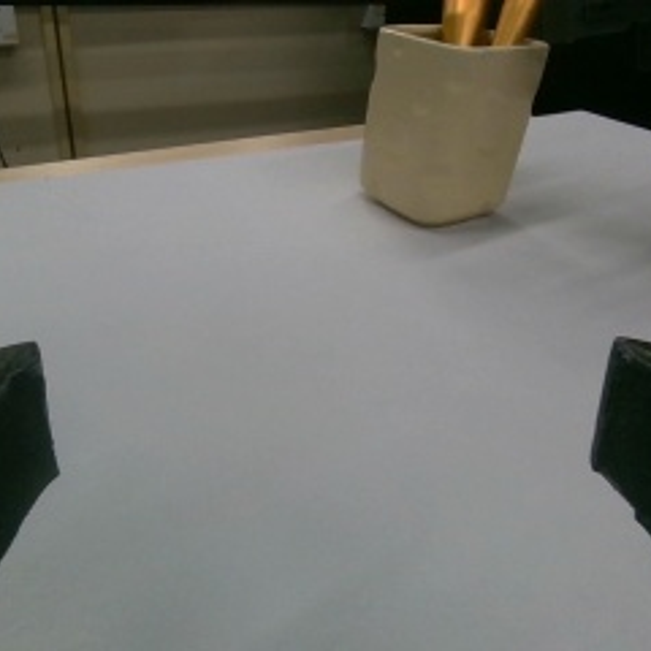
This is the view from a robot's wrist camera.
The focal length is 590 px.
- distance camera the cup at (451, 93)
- It's 32.9 centimetres away.
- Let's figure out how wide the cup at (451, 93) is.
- My estimate is 9.8 centimetres.
